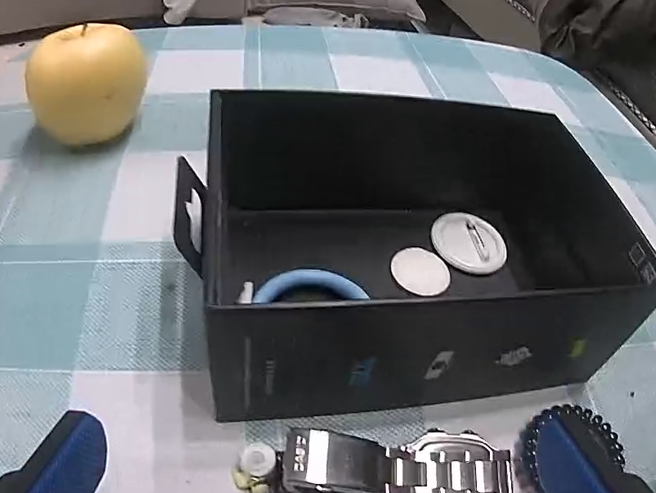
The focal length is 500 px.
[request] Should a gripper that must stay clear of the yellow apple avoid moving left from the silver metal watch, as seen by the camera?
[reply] yes
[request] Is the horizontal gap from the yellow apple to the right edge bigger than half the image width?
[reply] yes
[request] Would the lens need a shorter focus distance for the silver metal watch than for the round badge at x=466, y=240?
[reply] yes
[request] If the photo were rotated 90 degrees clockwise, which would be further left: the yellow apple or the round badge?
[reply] the round badge
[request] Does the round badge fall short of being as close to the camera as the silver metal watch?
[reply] yes
